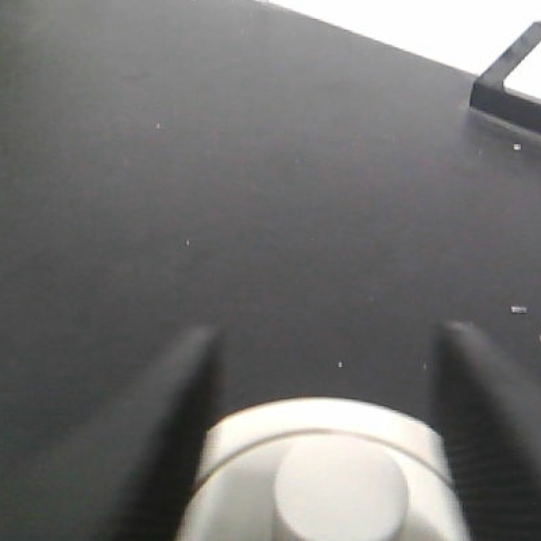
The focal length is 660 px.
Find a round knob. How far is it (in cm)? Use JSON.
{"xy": [342, 491], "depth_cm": 10.7}
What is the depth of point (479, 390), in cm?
9.8
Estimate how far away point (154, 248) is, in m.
0.356
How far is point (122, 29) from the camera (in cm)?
73.9
